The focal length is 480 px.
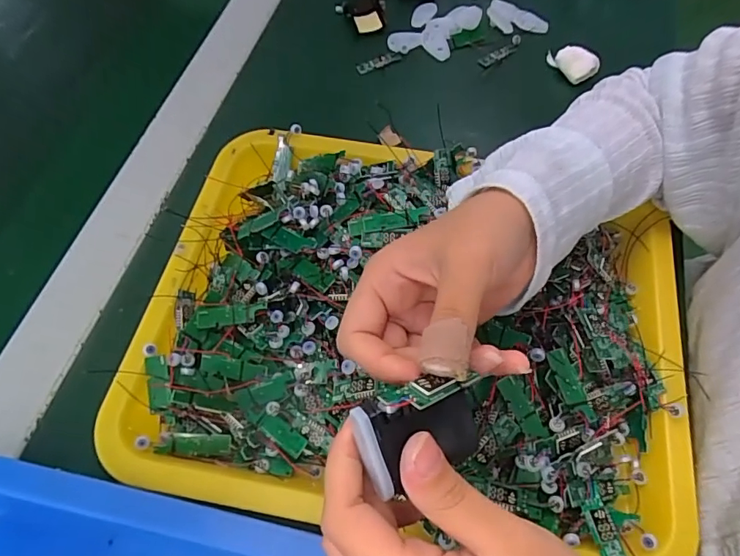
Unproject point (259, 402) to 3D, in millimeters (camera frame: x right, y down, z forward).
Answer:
(-66, 75, 286)

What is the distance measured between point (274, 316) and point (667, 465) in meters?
0.244

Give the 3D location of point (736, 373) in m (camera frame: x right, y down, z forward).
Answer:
(0.187, 0.049, 0.233)

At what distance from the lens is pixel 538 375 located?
0.881 feet

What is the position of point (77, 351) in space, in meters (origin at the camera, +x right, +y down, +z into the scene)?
(-0.195, 0.049, 0.327)

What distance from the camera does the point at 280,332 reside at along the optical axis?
0.293m

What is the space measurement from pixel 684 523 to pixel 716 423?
5.5 centimetres

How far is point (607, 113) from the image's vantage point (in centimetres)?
29.1

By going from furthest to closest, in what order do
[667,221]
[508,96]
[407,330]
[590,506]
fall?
[508,96] > [667,221] > [590,506] > [407,330]

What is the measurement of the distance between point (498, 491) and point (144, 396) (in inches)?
8.24

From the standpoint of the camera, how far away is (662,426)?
0.264 metres

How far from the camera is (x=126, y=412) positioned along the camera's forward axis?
0.283 metres

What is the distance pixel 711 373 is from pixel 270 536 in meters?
0.250

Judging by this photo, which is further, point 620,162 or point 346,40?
point 346,40

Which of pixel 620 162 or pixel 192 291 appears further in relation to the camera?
pixel 192 291

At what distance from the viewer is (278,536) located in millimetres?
237

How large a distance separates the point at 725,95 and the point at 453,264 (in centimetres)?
19.0

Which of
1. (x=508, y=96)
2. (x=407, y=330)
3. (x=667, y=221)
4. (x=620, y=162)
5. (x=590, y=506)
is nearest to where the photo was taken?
(x=407, y=330)

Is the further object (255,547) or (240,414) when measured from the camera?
(240,414)

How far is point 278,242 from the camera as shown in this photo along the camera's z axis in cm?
32.1

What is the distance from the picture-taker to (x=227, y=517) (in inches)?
9.53

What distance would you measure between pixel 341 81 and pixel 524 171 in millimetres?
289

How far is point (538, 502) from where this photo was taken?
248mm
